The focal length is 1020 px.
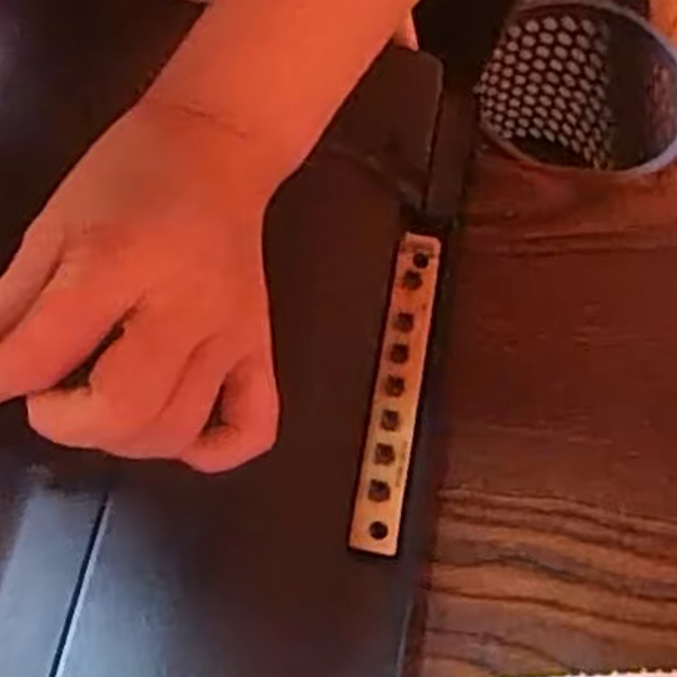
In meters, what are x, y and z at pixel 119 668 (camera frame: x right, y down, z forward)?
(-0.063, 0.094, 0.292)

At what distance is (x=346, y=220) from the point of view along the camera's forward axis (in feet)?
1.25

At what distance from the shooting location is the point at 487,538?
35.4 centimetres

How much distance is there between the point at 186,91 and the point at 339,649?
0.18 m

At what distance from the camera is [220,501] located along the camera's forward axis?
325 mm

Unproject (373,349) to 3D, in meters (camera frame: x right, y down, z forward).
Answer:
(0.012, 0.004, 0.366)

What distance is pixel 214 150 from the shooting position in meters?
0.29

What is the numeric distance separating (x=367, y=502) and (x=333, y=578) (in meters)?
0.03

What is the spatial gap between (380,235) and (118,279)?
0.15 m

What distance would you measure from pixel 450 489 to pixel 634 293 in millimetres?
113

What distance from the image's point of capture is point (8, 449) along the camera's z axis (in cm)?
30.8

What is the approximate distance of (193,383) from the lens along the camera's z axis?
262 millimetres

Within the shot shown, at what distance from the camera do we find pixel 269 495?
0.33m

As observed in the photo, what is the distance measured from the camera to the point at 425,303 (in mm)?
380

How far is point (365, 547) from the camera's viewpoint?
1.107ft

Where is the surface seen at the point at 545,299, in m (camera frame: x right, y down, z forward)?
(0.080, -0.016, 0.399)
